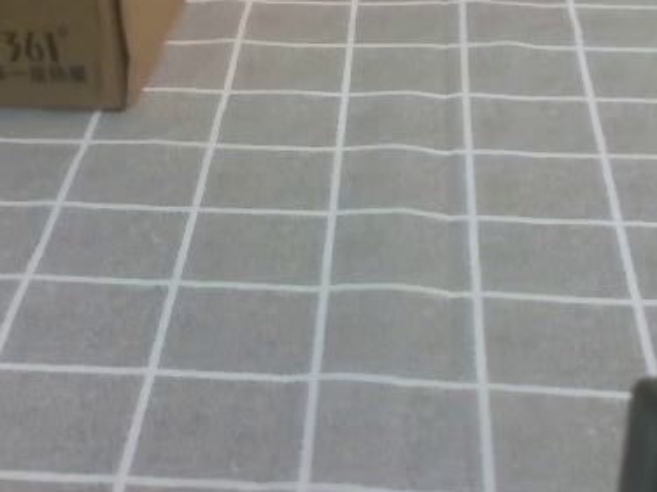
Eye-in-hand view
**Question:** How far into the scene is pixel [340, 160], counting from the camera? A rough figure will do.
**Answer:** Somewhere near 39cm.

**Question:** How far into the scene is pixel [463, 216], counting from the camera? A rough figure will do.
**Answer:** Somewhere near 37cm.

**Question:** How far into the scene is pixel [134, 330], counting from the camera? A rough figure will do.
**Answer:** Somewhere near 32cm.

